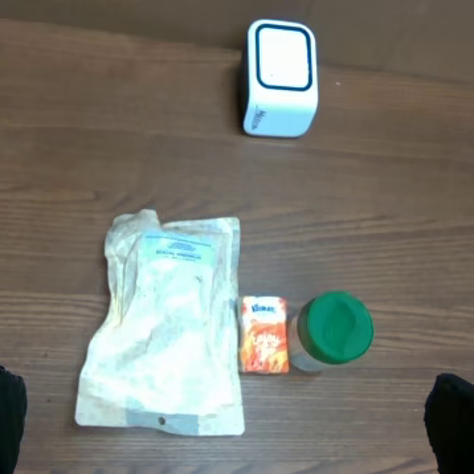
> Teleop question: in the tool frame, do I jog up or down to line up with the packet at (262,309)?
Down.
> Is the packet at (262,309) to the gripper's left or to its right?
Right.
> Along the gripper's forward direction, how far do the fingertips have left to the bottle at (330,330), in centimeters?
About 24.5 cm.
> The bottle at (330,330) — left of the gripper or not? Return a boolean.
False
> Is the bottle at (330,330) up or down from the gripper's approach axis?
Down.
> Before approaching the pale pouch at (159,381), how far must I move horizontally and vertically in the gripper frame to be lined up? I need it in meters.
Left 0.058 m, down 0.225 m.
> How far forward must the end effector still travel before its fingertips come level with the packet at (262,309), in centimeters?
About 29.4 cm.
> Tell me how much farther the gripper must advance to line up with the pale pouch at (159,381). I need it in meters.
About 0.232 m.
